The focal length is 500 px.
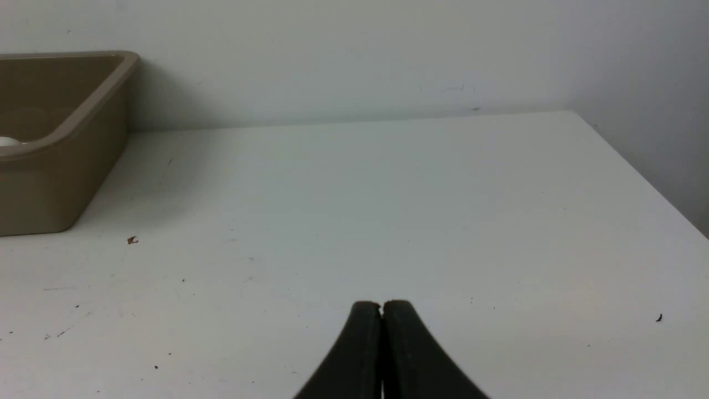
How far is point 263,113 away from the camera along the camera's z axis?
1.900 feet

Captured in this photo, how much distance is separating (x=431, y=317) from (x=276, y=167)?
0.802 ft

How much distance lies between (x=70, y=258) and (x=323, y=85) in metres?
0.31

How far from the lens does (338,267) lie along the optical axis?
1.226ft

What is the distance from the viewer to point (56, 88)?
515mm

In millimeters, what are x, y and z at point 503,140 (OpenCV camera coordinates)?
(147, -73, 535)

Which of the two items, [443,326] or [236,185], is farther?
[236,185]

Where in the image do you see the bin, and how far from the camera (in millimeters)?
(50, 183), 379 millimeters

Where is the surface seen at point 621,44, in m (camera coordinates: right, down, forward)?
(0.286, -0.183, 0.564)

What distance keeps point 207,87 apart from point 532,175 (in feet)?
1.17

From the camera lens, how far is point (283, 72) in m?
0.55

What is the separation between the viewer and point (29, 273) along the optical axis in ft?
1.23

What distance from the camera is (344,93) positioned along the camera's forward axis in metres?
0.57

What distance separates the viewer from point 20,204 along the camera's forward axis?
0.39m

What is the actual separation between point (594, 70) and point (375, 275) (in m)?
0.39

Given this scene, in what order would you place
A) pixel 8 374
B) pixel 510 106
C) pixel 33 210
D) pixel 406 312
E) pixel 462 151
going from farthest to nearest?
1. pixel 510 106
2. pixel 462 151
3. pixel 33 210
4. pixel 8 374
5. pixel 406 312

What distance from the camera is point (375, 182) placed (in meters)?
0.47

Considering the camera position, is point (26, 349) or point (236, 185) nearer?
point (26, 349)
